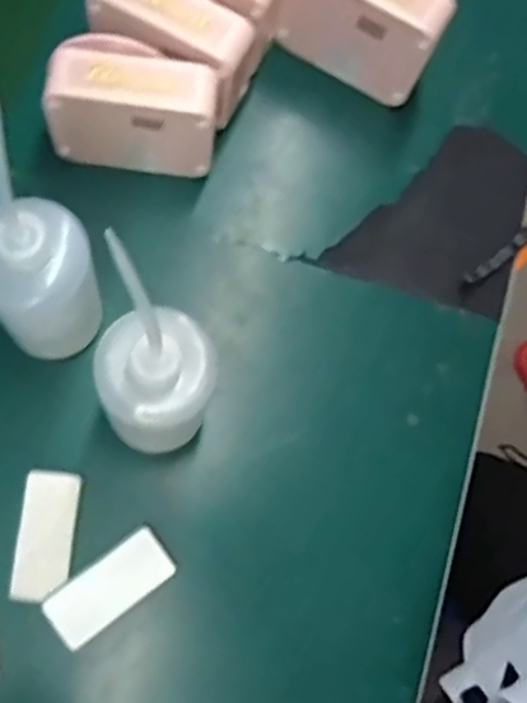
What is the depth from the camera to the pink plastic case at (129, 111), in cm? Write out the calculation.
Edges: (42, 101), (216, 122)
Physical size parallel to the image plane ≈ 13.9 cm
Size in pixels = √((216 − 42)² + (122 − 101)²) = 175 px
Focal length ≈ 760 px
Depth = focal length × physical size / size in pixels = 760 × 13.9 / 175 = 60.4 cm
